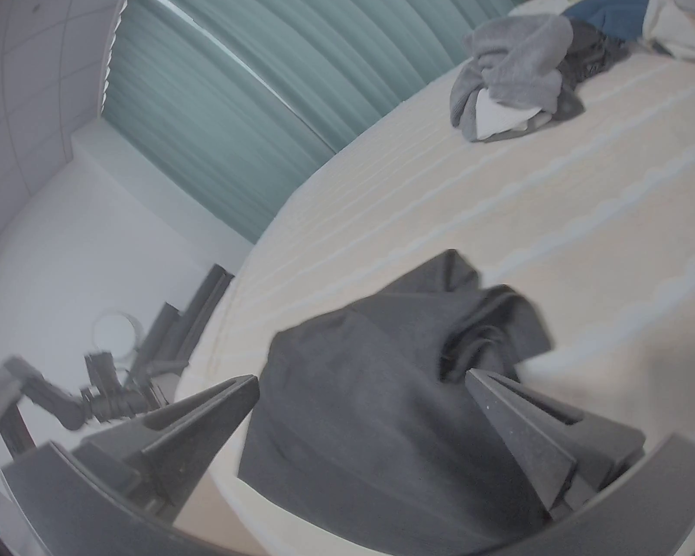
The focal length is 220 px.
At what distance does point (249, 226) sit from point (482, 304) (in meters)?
2.62

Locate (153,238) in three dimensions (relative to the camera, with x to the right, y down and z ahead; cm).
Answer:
(-223.6, -41.9, 207.6)

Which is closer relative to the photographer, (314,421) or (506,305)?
(506,305)

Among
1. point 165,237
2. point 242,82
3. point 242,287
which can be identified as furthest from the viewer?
point 165,237

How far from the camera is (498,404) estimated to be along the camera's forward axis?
0.207 ft

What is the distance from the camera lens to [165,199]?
195.4cm

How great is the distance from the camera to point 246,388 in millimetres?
83

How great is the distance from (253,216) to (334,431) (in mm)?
2445

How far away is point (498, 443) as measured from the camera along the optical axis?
0.277 ft

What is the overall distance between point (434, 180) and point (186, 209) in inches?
106.81

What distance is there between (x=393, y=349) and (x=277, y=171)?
1.98m

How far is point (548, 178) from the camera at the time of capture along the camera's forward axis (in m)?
0.15

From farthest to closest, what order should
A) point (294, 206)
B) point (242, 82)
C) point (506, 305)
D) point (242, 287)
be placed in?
point (242, 82)
point (294, 206)
point (242, 287)
point (506, 305)

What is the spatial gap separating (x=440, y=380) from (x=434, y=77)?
157.0 cm

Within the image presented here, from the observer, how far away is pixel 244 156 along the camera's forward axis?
5.560 feet

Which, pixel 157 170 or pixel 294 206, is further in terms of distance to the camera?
pixel 157 170

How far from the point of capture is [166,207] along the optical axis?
77.03 inches

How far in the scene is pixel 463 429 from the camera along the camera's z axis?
0.10m

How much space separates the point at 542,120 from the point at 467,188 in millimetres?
133

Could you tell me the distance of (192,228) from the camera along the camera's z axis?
2.14 m

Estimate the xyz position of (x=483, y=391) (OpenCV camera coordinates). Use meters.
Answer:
(0.052, 0.045, 0.074)

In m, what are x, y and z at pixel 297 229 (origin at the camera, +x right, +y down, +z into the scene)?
(-0.160, -0.153, 0.698)

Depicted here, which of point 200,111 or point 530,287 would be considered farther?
point 200,111
